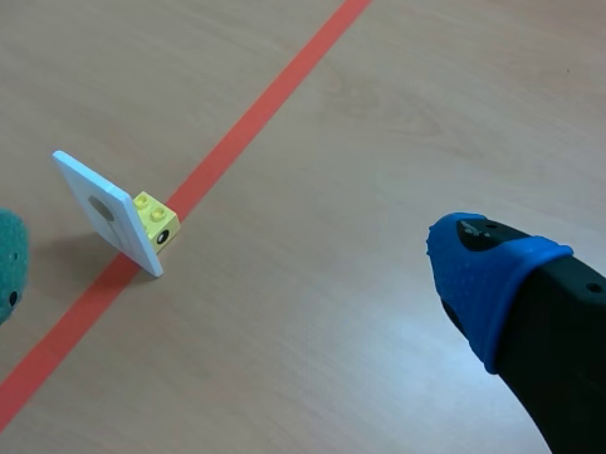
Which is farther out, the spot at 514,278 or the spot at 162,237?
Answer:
the spot at 162,237
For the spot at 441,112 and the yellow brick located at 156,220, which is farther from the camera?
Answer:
the spot at 441,112
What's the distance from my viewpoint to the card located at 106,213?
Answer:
28.6 centimeters
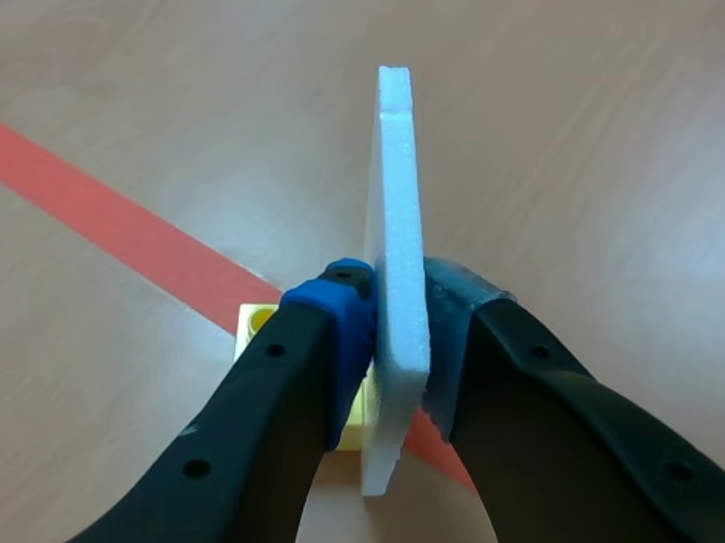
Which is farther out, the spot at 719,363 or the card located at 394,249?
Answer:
the spot at 719,363
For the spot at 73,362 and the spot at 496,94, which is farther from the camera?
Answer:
the spot at 496,94
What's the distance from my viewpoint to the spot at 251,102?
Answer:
21.6 centimeters
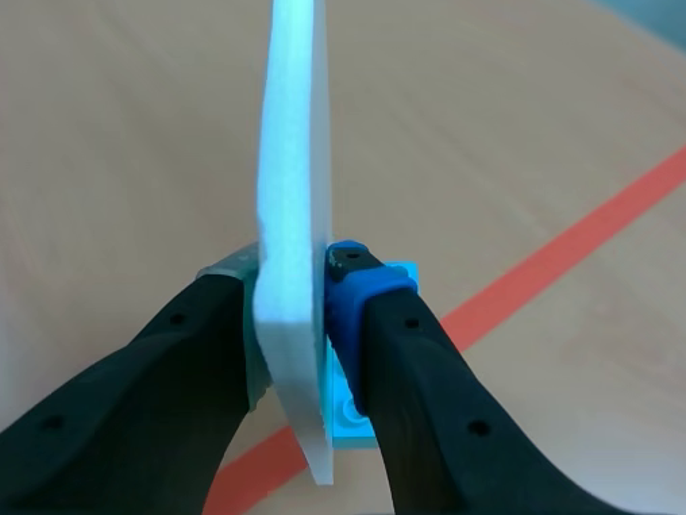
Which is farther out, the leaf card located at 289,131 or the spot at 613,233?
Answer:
the spot at 613,233
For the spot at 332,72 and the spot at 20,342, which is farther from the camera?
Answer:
the spot at 332,72
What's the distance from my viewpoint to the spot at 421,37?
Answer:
42.3 centimeters
